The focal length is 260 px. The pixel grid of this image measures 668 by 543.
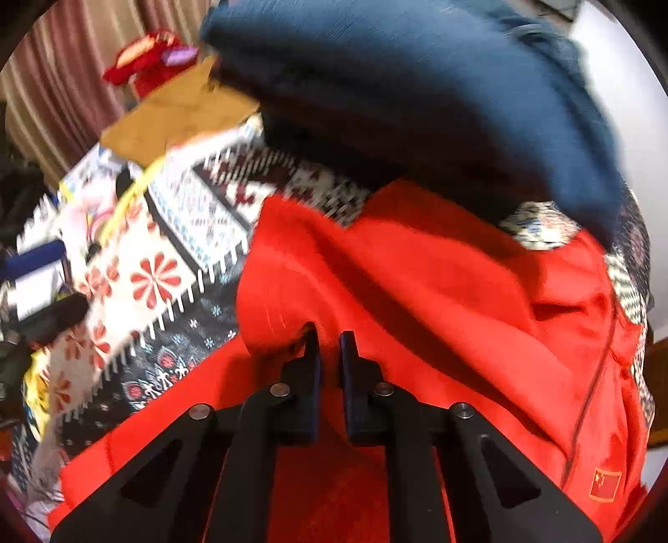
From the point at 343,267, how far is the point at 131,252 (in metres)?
0.160

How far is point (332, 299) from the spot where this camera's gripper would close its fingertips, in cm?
2.6

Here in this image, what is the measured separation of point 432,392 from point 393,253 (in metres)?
0.085

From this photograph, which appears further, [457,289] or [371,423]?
[457,289]

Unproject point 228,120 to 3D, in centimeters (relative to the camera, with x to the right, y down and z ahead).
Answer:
(-17.8, -28.8, 38.3)

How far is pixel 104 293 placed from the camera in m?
0.146

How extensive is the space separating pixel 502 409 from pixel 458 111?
0.538 ft

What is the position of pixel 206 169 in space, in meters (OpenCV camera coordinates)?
(-0.098, -0.089, 0.181)

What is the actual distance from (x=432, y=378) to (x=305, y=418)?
0.085 meters

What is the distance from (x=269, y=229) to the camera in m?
0.141

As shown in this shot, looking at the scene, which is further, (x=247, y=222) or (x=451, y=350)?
(x=247, y=222)

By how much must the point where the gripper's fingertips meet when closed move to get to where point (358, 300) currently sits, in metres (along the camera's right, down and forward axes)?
(0.016, -0.025, 0.008)

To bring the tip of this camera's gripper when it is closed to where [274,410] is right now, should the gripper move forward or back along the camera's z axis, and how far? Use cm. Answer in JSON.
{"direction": "back", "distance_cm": 5.9}

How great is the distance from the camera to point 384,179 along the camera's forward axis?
0.657 ft

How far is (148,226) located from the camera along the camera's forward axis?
0.540 ft

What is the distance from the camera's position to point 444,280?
14.7 cm

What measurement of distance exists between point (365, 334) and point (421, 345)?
0.106ft

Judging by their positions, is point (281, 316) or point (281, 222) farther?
point (281, 222)

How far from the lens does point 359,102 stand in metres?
0.122

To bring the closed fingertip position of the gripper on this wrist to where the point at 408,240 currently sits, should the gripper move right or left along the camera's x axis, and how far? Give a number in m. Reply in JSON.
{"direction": "right", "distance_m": 0.052}

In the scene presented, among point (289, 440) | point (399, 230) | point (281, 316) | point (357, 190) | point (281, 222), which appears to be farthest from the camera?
point (357, 190)

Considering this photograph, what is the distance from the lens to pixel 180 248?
165 mm

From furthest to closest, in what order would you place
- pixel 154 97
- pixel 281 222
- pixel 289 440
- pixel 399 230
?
1. pixel 154 97
2. pixel 399 230
3. pixel 281 222
4. pixel 289 440

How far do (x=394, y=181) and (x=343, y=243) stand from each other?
0.088 m

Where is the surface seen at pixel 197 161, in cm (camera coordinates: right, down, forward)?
(-10.9, -9.9, 18.3)

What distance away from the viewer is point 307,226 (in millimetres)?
141

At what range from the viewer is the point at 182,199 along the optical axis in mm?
173
